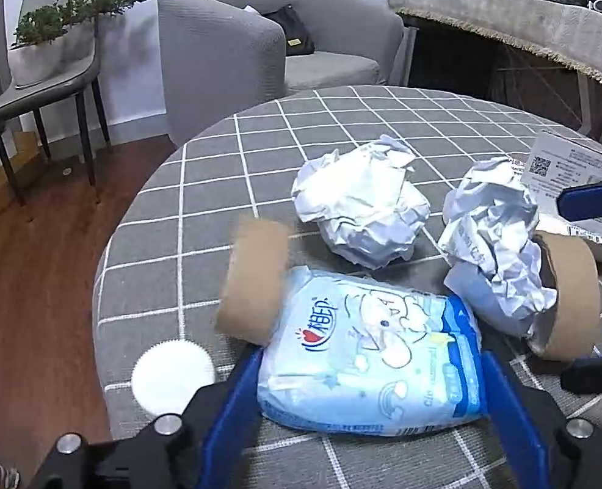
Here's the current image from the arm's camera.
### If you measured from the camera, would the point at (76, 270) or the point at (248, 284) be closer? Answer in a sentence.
The point at (76, 270) and the point at (248, 284) differ in depth, and the closer of them is the point at (248, 284).

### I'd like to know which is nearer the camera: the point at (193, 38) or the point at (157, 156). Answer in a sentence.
In this photo, of the point at (193, 38) and the point at (157, 156), the one closer to the camera is the point at (193, 38).

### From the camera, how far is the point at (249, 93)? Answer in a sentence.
The point at (249, 93) appears at a camera distance of 81.2 cm.

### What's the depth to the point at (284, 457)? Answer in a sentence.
The point at (284, 457) appears at a camera distance of 10.1 cm.

